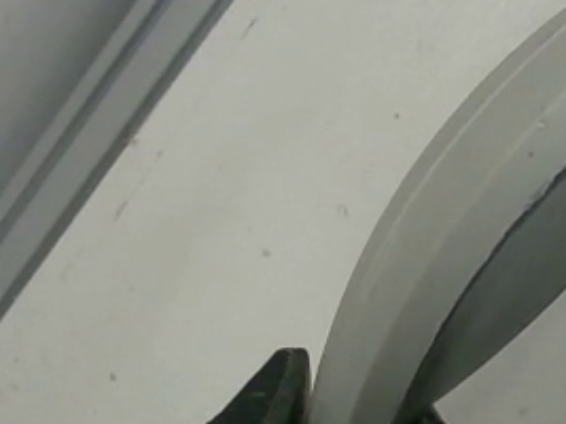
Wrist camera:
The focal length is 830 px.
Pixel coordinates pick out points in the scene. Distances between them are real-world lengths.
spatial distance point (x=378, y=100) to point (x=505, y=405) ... 15 centimetres
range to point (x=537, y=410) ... 34 centimetres
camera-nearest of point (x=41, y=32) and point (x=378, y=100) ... point (x=378, y=100)
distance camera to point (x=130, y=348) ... 43 centimetres
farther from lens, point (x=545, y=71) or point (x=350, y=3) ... point (x=350, y=3)
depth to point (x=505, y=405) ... 35 centimetres
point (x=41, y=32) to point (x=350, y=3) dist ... 17 centimetres
